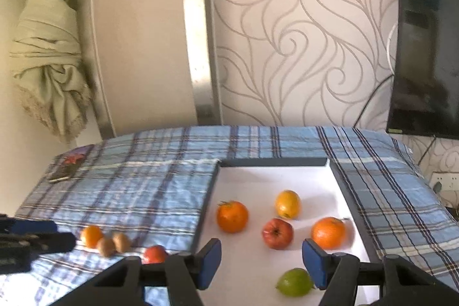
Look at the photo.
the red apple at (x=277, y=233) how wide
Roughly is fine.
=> Something like 3 centimetres.
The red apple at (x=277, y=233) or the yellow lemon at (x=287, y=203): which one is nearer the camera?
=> The red apple is nearer.
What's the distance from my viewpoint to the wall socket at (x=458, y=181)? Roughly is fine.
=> The camera is 72 centimetres from the wall socket at (x=458, y=181).
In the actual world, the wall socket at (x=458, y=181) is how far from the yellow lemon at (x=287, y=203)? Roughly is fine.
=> Straight line: 87 centimetres.
